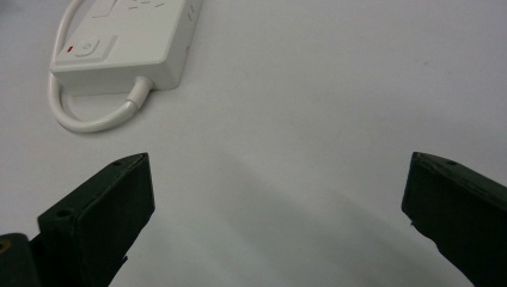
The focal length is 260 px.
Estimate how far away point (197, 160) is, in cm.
15.1
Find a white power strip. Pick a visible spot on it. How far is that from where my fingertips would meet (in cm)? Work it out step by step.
Where the fingertips would meet: pixel (273, 158), depth: about 11.2 cm
White power strip: pixel (127, 44), depth: about 18.2 cm
Ahead = object depth - fingertip depth = 18.2 - 11.2 = 7.0 cm
Right of the fingertips: about -9.7 cm
Down from the fingertips: about -7.6 cm
Total distance = sqrt(ahead^2 + right^2 + down^2) = sqrt(7.0^2 + (-9.7)^2 + (-7.6)^2) = 14.2 cm
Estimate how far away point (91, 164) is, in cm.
15.9
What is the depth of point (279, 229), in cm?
12.4
